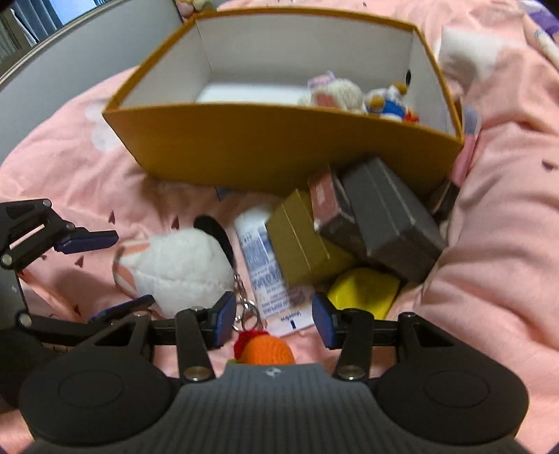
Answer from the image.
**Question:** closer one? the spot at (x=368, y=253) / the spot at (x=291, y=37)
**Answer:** the spot at (x=368, y=253)

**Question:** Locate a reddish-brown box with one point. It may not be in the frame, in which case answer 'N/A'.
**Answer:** (x=328, y=202)

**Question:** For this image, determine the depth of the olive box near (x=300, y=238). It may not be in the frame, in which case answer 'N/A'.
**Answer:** 18.2 cm

